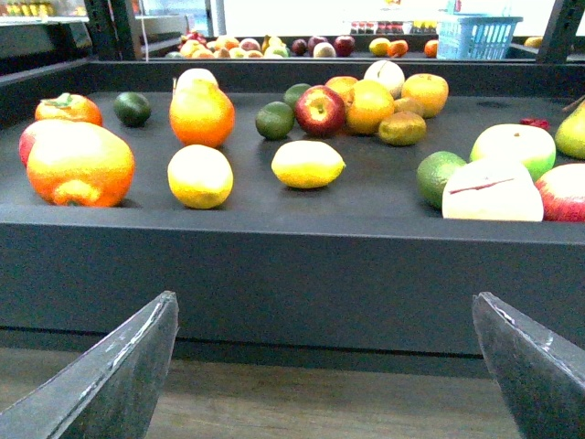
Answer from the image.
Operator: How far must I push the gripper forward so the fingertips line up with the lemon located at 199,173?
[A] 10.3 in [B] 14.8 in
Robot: A
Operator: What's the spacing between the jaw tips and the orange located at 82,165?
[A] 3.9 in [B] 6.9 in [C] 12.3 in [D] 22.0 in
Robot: C
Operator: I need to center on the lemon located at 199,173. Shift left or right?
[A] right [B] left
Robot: B
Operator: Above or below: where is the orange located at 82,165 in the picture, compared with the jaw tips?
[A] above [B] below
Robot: A
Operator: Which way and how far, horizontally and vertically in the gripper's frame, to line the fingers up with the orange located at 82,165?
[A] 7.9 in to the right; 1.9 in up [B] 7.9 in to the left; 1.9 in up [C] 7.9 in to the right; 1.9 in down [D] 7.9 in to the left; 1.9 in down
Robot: D
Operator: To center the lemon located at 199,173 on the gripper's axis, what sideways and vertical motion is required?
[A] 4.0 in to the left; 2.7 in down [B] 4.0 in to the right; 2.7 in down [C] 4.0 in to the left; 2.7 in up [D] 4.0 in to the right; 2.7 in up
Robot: A
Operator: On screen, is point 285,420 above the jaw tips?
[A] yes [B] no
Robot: B
